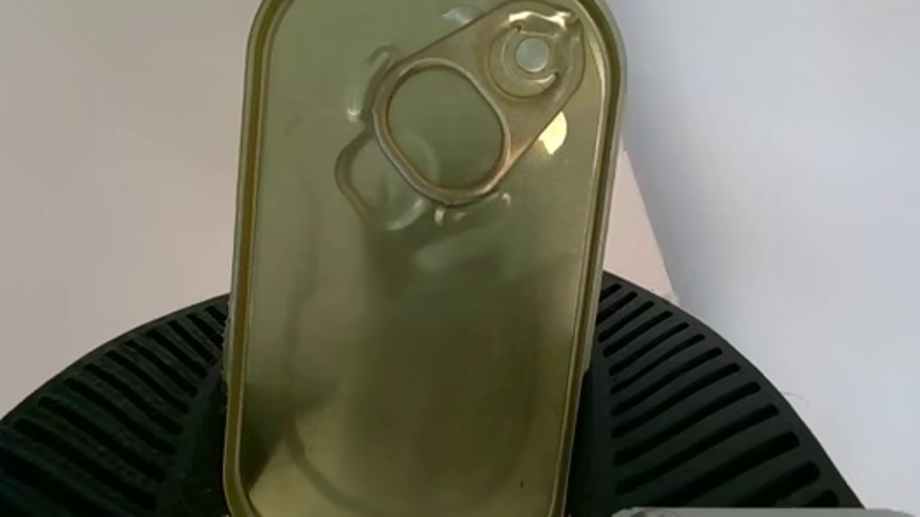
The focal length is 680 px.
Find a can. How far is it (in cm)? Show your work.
Position in the image: (434, 91)
Edge pixels: (235, 246), (597, 289)
Span in pixels = √((597 − 235)² + (289 − 246)²) = 365 px
True span ≈ 5.3 cm
Depth = focal length × true span / span in pixels = 680 × 5.3 / 365 = 9.9 cm
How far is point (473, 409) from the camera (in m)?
0.10
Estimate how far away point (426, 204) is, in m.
0.10
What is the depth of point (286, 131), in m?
0.10
